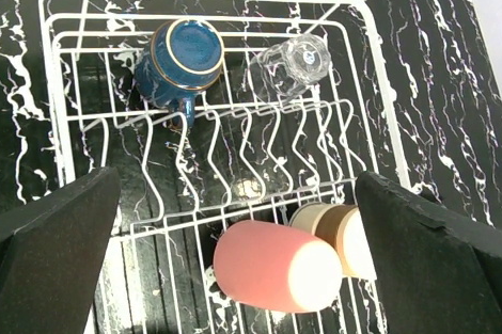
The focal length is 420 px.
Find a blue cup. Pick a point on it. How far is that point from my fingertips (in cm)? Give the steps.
Where the fingertips would meet: pixel (237, 181), depth ≈ 14.9 cm
Blue cup: pixel (181, 62), depth ≈ 32.5 cm
Ahead = object depth - fingertip depth = 32.5 - 14.9 = 17.6 cm
Right of the fingertips ≈ -4.6 cm
Down from the fingertips ≈ -7.0 cm
Total distance = sqrt(ahead^2 + right^2 + down^2) = sqrt(17.6^2 + (-4.6)^2 + (-7.0)^2) = 19.5 cm
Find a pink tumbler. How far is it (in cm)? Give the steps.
Position in the image: (270, 267)
Edges: (269, 308), (285, 227)
Size in pixels = sqrt((285 - 269)^2 + (308 - 227)^2) = 83 px
Real size ≈ 6.5 cm
Depth = focal length * real size / size in pixels = 420 * 6.5 / 83 = 32.9 cm
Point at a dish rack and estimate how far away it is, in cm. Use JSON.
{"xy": [254, 158], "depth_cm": 46.0}
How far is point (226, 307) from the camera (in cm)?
41.4
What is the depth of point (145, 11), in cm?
43.5
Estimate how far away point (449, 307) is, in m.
0.085
